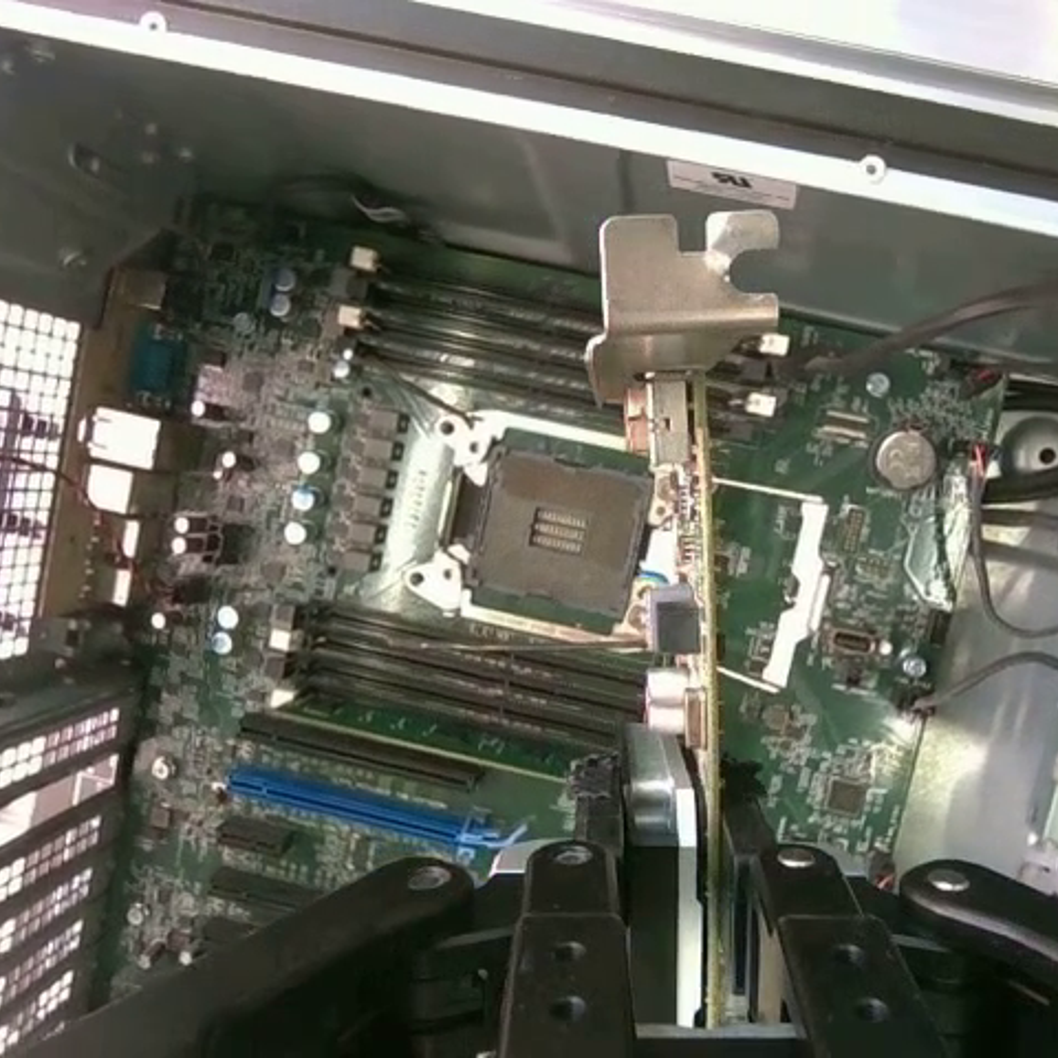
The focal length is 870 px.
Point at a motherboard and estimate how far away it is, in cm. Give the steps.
Pixel: (415, 578)
Endpoints: (133, 597), (938, 646)
Size in the image = sqrt((938 - 133)^2 + (646 - 597)^2) = 806 px
True size ≈ 29.2 cm
Depth = focal length * true size / size in the image = 870 * 29.2 / 806 = 31.5 cm
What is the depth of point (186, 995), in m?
0.079
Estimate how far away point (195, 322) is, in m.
0.316
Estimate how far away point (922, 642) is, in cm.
30.7
